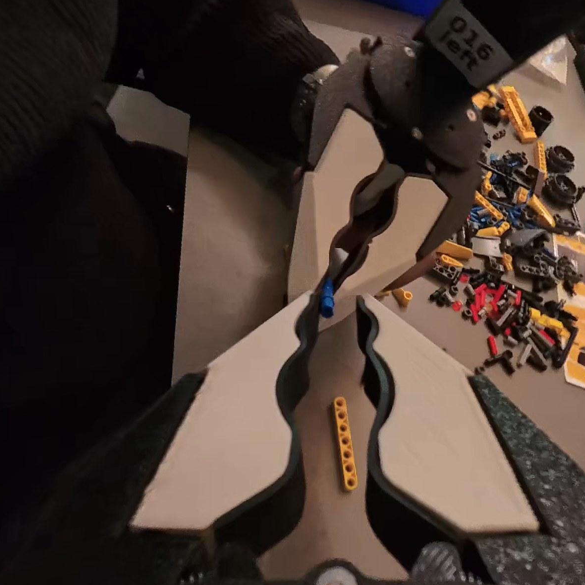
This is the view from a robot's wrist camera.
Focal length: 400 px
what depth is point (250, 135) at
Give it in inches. The depth is 14.4in.
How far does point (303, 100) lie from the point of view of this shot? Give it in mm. Point (303, 100) sits about 306mm away.
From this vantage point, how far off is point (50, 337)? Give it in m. I'd say 0.243m.
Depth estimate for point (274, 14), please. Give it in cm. The camera is 31.2cm from point (274, 14).
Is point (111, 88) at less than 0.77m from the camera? No.
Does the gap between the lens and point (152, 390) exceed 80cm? No.
